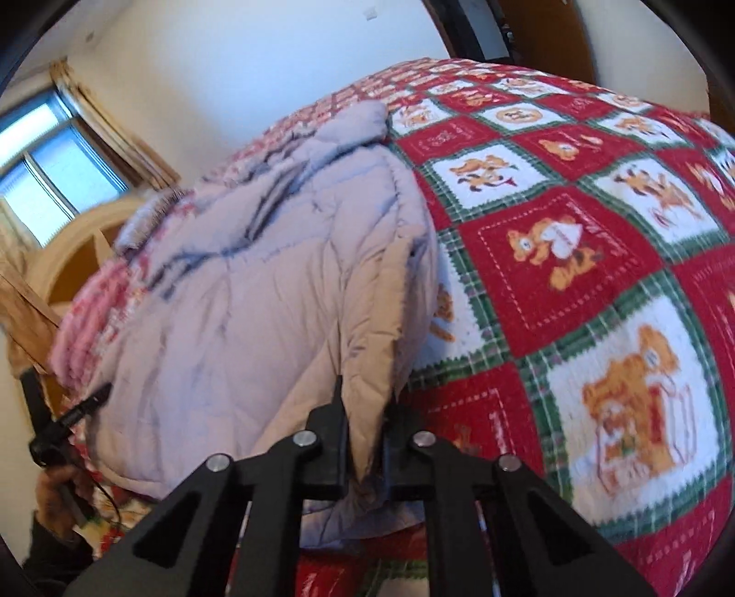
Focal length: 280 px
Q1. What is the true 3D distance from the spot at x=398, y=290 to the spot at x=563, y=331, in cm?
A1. Around 6.9 centimeters, point to point.

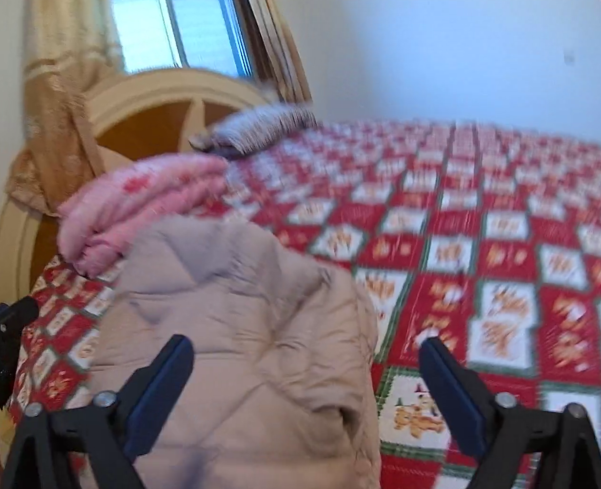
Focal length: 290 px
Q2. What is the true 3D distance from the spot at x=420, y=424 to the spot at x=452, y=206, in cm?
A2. Around 42.4 centimeters, point to point.

